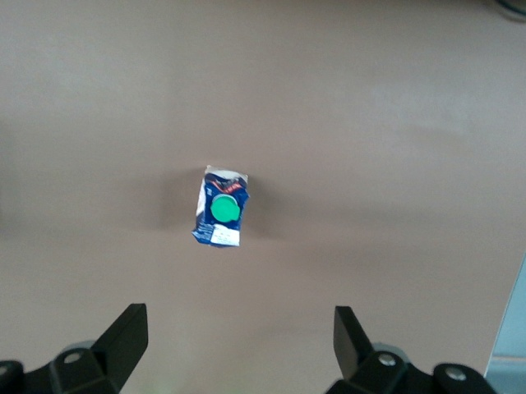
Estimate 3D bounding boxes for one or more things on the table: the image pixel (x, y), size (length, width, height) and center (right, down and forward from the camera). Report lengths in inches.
1. blue snack packet: [223, 196], [3.4, 2.4, 7.7], [-2.4, 0.0, 19.1] in

